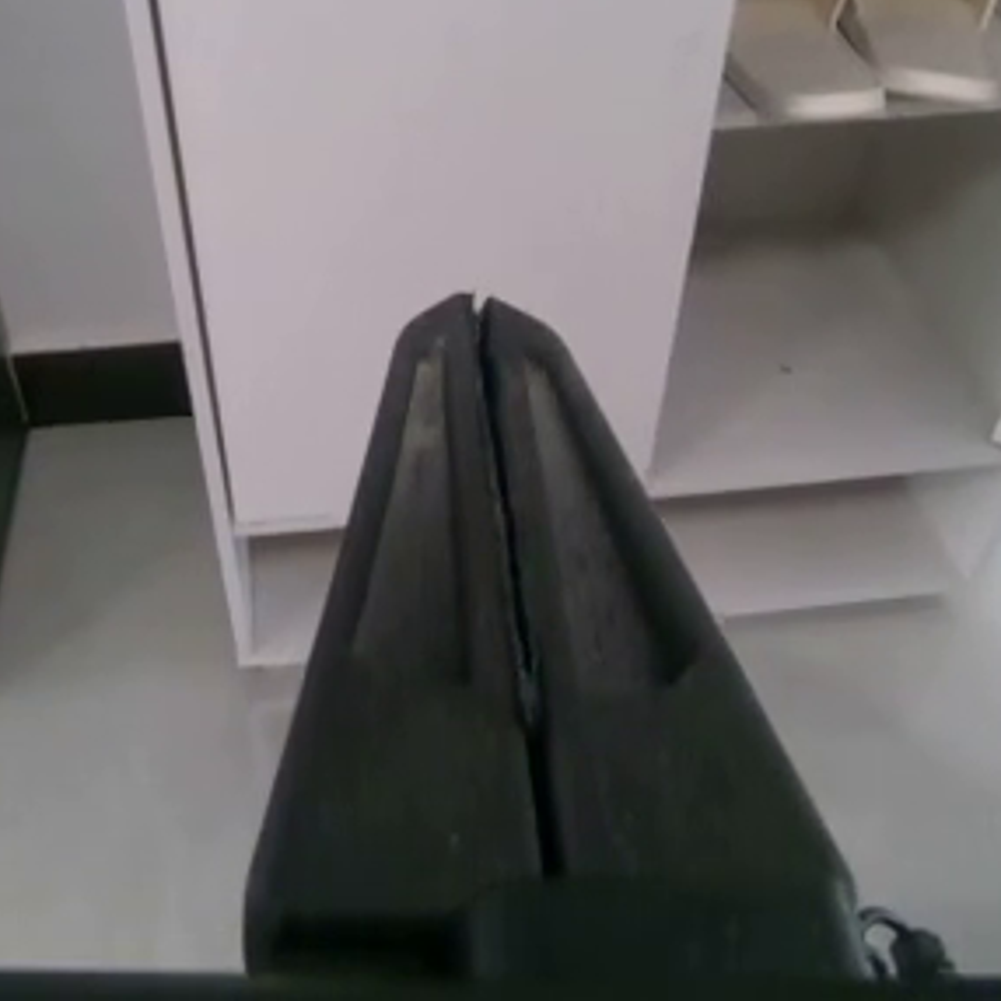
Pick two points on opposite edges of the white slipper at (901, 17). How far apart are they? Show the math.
Physical size ≈ 8.2 cm
Edge pixels: (848, 17), (992, 17)
Apparent size = 992 - 848 = 144 px
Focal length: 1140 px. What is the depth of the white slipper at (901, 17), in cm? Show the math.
Distance = focal length · physical size / apparent size = 1140 · 8.2 / 144 = 64.9 cm
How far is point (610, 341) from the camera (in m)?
0.60
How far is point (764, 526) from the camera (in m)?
0.79
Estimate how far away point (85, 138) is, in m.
0.79
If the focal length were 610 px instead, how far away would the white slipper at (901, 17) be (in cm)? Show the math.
Distance = focal length · physical size / apparent size = 610 · 8.2 / 144 = 34.7 cm
